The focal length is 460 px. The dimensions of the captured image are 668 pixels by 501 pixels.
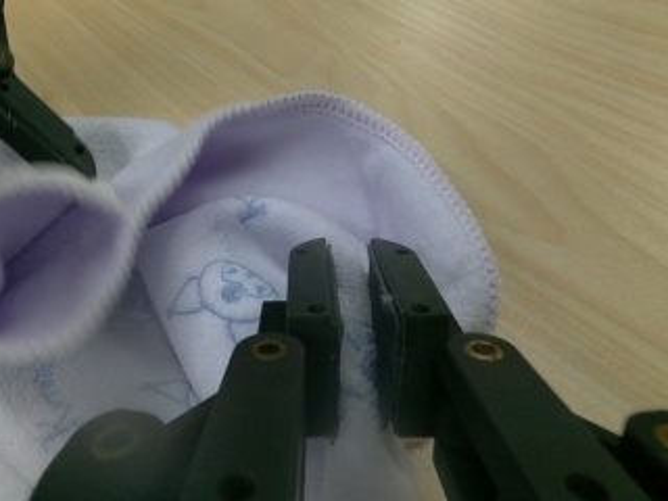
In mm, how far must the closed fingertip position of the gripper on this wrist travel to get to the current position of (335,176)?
55

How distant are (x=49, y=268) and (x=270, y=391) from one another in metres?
0.112

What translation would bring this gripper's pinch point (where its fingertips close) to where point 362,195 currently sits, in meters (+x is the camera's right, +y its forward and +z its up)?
(0.007, 0.039, 0.025)

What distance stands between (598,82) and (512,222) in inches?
3.01

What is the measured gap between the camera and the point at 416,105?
185 mm

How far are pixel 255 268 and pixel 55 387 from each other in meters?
0.065

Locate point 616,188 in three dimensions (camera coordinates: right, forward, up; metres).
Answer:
(0.096, 0.159, 0.021)

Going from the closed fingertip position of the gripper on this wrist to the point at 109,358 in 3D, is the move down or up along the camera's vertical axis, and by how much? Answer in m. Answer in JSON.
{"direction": "down", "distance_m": 0.025}

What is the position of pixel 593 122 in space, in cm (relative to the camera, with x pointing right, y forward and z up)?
(9.7, 17.4, 4.8)

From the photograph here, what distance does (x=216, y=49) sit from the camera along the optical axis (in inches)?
8.29

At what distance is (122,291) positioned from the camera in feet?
0.456

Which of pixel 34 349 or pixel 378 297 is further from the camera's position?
pixel 34 349

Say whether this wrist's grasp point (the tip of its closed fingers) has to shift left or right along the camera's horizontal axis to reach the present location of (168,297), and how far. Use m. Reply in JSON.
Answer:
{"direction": "left", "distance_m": 0.053}

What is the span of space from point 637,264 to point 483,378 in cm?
11.0

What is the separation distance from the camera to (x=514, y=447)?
0.052 meters

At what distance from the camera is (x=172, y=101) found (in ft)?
0.642

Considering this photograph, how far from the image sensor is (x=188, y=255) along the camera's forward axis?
139 millimetres

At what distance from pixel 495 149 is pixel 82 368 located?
15.7 centimetres

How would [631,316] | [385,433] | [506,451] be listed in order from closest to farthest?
[506,451] < [385,433] < [631,316]

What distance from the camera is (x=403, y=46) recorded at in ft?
0.662

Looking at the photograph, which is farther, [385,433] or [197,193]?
[197,193]

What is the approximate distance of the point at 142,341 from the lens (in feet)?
0.436

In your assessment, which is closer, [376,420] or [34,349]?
[376,420]

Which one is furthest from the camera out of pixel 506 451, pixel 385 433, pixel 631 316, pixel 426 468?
pixel 631 316

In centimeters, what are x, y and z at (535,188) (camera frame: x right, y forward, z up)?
(7.0, 16.2, 2.1)

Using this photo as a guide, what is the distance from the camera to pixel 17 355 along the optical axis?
0.112 meters

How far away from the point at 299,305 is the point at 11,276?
0.366ft
